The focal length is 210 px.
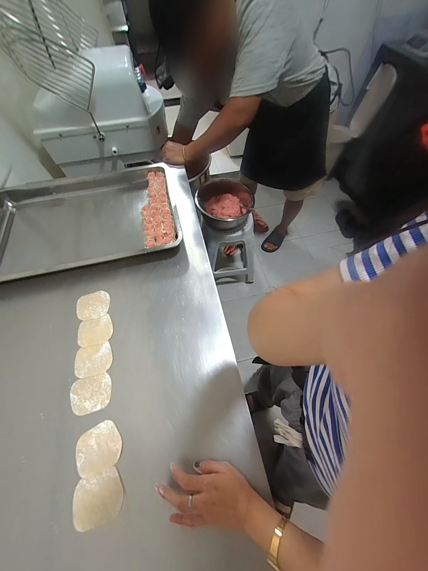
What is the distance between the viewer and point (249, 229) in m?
1.122

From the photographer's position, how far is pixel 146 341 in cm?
50.9

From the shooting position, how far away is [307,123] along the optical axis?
1023 millimetres

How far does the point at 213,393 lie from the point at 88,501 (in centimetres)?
27.9

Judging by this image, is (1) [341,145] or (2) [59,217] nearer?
(2) [59,217]

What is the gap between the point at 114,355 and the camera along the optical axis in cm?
49.5

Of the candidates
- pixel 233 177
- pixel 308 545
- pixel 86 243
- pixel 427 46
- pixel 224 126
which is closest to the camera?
pixel 308 545

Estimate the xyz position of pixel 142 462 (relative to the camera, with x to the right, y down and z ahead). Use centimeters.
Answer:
(-13.6, 33.5, 39.8)

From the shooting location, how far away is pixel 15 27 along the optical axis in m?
0.634

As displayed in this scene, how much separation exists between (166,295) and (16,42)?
3.020 ft

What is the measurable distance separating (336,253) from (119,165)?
1.533 m

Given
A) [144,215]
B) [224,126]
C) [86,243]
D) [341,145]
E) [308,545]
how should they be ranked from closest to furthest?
[308,545] → [144,215] → [224,126] → [86,243] → [341,145]

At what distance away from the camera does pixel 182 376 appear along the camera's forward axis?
1.549 ft

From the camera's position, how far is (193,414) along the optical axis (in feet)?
1.428

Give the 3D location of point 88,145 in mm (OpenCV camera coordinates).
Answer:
(-545, -608, 912)

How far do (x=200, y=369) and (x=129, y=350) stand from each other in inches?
6.95

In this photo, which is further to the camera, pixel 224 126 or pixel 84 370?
pixel 224 126

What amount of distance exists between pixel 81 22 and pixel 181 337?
1378 mm

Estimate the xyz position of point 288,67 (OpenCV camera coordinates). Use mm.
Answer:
(249, -724, 697)

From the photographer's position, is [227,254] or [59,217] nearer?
[59,217]

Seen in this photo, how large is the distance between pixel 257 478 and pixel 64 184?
1017 millimetres

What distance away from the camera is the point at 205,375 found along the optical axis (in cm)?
47.1

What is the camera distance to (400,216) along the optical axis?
1490 mm
